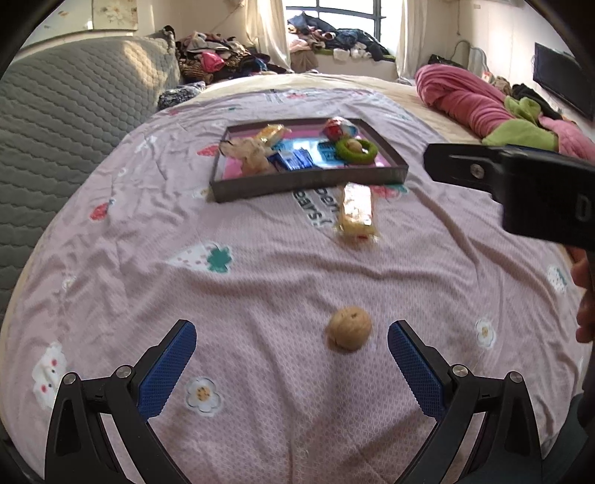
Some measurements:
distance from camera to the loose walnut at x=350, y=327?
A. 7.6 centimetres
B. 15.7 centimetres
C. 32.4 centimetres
B
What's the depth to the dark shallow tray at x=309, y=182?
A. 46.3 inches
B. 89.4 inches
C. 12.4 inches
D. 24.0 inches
C
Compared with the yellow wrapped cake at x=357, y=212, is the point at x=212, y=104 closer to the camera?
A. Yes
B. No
B
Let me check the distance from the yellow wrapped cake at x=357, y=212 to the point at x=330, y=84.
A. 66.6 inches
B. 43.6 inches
B
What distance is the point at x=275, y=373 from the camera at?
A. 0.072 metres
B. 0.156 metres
B
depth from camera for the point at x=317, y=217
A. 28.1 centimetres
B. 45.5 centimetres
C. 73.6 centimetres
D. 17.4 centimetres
A
